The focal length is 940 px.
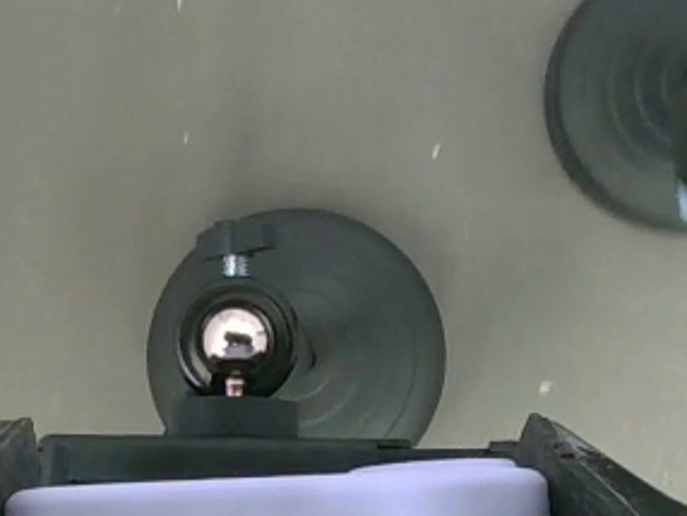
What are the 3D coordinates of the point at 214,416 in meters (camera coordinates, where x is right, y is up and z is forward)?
(-0.027, -0.033, 0.190)

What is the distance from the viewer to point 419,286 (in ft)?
1.184

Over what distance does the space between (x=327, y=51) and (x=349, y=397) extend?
14.8cm

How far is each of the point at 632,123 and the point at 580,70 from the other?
29 mm

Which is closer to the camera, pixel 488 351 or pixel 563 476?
pixel 563 476

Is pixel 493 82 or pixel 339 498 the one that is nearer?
pixel 339 498

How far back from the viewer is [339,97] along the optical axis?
399 mm

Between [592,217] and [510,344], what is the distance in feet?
0.200

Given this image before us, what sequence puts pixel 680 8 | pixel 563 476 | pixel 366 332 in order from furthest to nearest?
pixel 680 8 > pixel 366 332 > pixel 563 476

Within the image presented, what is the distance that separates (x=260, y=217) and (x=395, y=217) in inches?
2.38

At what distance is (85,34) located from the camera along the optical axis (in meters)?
0.408

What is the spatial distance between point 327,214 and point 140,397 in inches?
4.61

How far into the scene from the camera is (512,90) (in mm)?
395

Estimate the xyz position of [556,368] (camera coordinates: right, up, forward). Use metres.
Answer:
(0.086, -0.046, 0.389)

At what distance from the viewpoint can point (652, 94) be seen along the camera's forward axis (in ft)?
1.229

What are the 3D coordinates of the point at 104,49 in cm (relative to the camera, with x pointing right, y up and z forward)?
(-10.4, 9.0, 40.7)

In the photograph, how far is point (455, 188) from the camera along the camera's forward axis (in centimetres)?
39.5

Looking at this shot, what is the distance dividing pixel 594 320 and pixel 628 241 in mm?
35

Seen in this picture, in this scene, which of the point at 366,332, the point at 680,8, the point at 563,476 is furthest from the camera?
the point at 680,8

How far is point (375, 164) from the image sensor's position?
397 mm

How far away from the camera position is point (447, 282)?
393mm

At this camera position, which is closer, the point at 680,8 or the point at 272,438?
the point at 272,438

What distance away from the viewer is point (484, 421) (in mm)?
390
